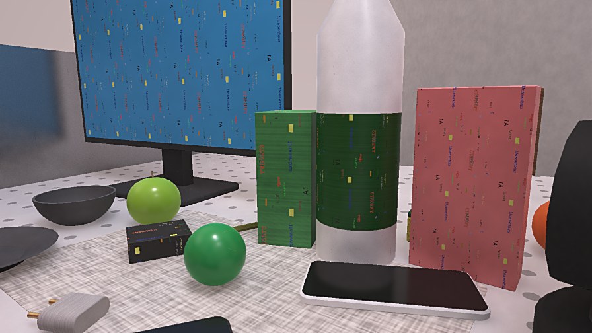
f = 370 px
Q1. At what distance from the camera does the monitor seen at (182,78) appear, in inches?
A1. 25.4

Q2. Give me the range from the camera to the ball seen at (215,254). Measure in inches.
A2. 12.4

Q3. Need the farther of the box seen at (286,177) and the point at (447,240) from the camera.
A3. box seen at (286,177)

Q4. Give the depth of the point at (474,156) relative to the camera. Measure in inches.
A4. 13.1

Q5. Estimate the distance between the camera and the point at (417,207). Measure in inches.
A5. 14.6

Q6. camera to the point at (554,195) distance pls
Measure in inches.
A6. 7.9

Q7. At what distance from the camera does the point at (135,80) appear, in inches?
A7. 27.9

